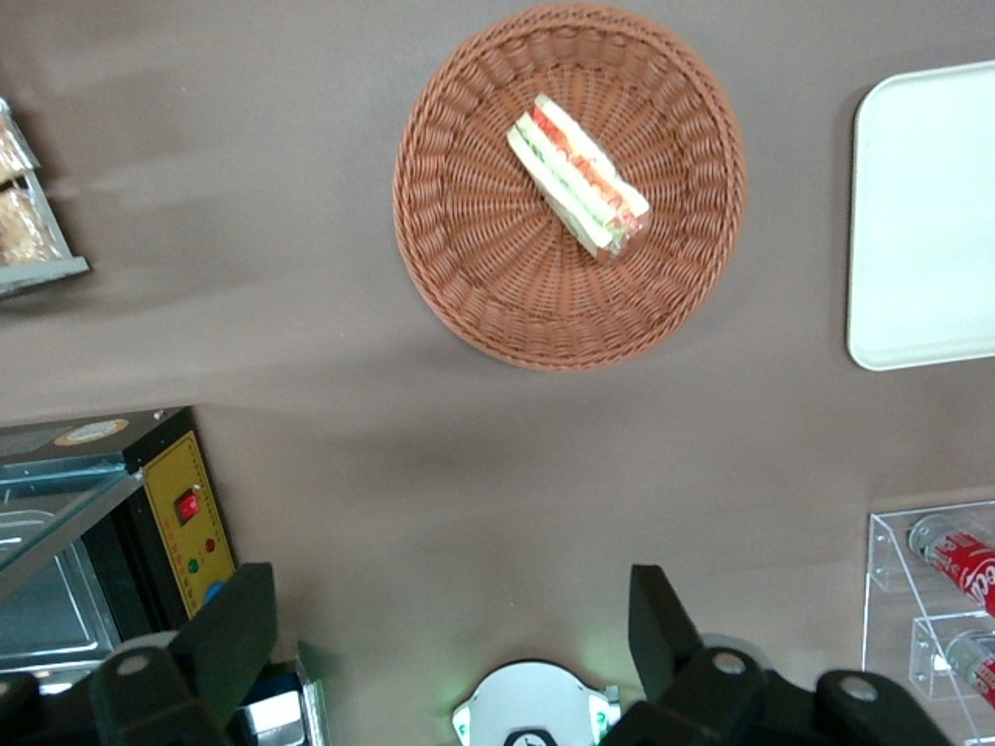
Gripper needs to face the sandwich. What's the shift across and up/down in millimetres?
71 mm to the right; 158 mm up

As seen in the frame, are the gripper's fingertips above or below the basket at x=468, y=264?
below

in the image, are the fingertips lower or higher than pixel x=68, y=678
higher

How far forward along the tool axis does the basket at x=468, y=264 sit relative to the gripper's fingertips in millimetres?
~420 mm

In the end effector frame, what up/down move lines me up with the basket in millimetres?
92 mm up

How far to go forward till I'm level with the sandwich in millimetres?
~325 mm

